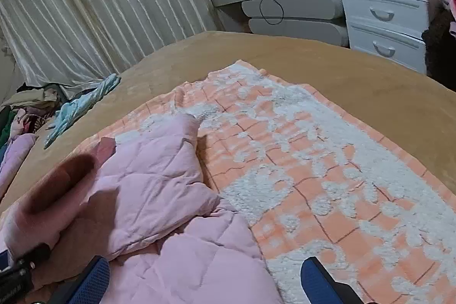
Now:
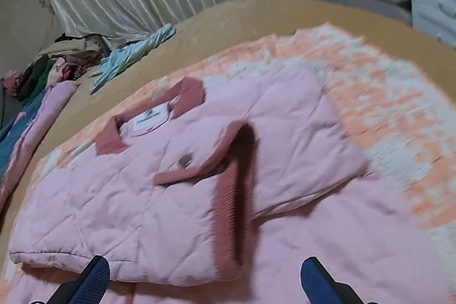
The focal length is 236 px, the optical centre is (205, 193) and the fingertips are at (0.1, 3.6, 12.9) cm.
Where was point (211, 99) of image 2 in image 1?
[111, 158]
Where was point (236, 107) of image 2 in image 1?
[118, 167]
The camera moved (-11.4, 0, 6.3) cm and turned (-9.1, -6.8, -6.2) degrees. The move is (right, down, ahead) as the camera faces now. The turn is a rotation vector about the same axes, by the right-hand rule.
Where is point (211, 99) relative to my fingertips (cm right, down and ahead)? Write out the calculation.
In image 1: (111, 158)
Lens distortion: too large to triangulate
Depth ~ 29.5 cm
Right of the camera ~ 0.8 cm
Down from the camera ~ -12.4 cm
Offset = (right, down, depth) - fingertips = (0.8, -12.4, 29.5) - (0.1, 3.6, 12.9) = (0.7, -16.0, 16.6) cm
Between the fingers? no
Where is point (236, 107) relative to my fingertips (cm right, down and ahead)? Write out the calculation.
In image 1: (118, 167)
Lens distortion: too large to triangulate
Depth ~ 26.4 cm
Right of the camera ~ 3.6 cm
Down from the camera ~ -10.1 cm
Offset = (right, down, depth) - fingertips = (3.6, -10.1, 26.4) - (0.1, 3.6, 12.9) = (3.5, -13.7, 13.5) cm
Between the fingers? no
